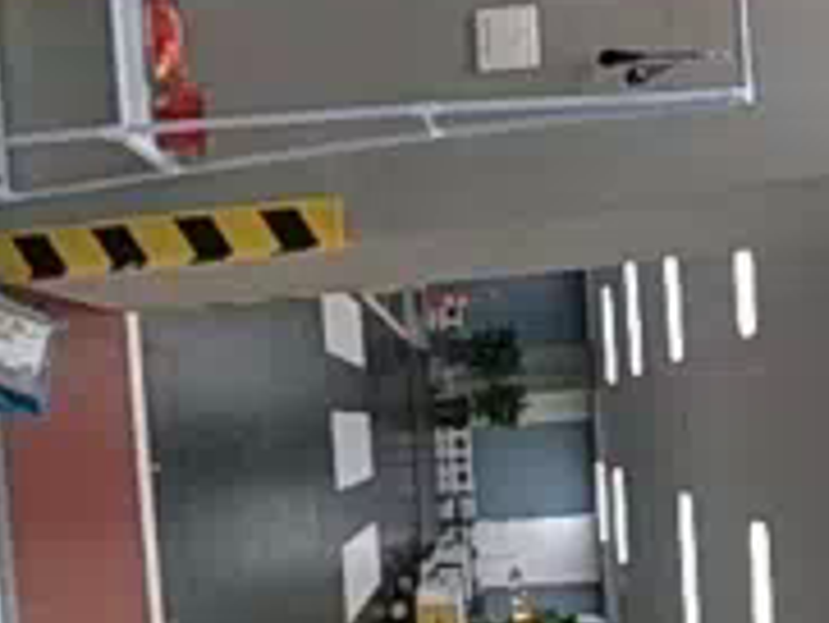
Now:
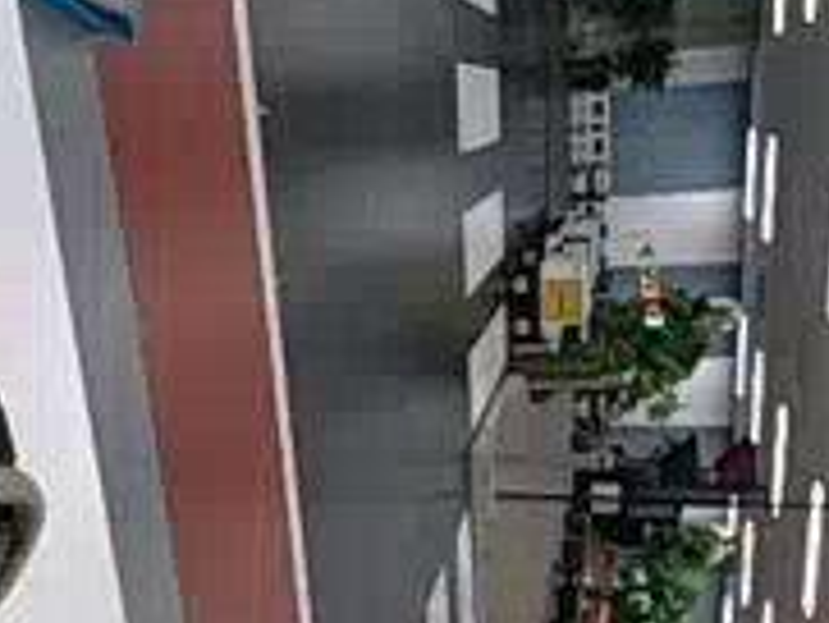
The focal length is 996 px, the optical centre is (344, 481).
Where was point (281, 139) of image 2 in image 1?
[171, 490]
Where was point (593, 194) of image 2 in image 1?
[460, 520]
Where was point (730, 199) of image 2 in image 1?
[586, 523]
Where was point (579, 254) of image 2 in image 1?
[452, 579]
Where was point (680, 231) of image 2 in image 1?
[543, 552]
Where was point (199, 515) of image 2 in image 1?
out of view
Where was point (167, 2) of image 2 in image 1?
[73, 379]
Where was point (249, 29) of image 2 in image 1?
[145, 396]
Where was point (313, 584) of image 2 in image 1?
out of view
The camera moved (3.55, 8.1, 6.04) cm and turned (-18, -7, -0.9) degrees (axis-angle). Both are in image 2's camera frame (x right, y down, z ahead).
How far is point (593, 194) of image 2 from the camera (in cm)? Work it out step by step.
Same point in image 1: (460, 520)
Lens distortion: small
With the camera's turn undone = (460, 520) rotated by (18, 7, 0.9) degrees = (596, 200)
Disparity in y = 200 - 194 = 6 px, too small to triangulate
Depth ≈ 1404.1 cm
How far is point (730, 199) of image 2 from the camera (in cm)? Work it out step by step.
Same point in image 1: (586, 523)
Lens distortion: small
With the camera's turn undone = (586, 523) rotated by (18, 7, 0.9) degrees = (734, 203)
Disparity in x = 734 - 730 = 4 px, too small to triangulate
Depth ≈ 1352.6 cm
